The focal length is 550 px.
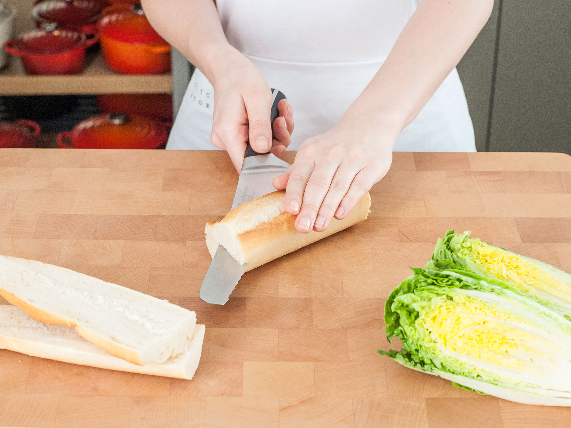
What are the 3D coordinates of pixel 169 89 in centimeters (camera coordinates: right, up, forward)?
(-52, 56, 246)

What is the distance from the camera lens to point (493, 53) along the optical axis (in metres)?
2.65

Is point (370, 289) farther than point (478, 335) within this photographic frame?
Yes

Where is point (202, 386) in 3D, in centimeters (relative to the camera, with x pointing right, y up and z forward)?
(-15, -31, 99)

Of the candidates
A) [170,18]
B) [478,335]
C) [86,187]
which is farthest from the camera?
[170,18]

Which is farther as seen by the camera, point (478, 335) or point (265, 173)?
point (265, 173)

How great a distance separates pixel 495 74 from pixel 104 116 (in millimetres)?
1878

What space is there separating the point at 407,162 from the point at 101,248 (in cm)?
82

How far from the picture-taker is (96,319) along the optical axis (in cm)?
104

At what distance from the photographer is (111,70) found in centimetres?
244

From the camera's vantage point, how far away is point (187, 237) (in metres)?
1.28

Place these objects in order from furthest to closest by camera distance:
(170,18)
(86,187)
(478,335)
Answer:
1. (170,18)
2. (86,187)
3. (478,335)

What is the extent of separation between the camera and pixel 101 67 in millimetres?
2461

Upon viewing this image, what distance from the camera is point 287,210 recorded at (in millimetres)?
1149

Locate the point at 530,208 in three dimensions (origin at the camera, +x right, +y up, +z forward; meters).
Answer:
(0.61, 0.01, 1.35)

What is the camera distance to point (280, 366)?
3.34 ft

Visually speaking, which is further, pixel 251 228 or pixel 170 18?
pixel 170 18

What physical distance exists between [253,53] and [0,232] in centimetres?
92

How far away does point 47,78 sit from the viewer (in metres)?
2.38

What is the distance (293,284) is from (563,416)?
56 cm

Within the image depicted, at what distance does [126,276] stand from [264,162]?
42 cm

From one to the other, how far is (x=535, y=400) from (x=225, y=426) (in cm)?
54

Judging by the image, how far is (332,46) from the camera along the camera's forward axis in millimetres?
1683
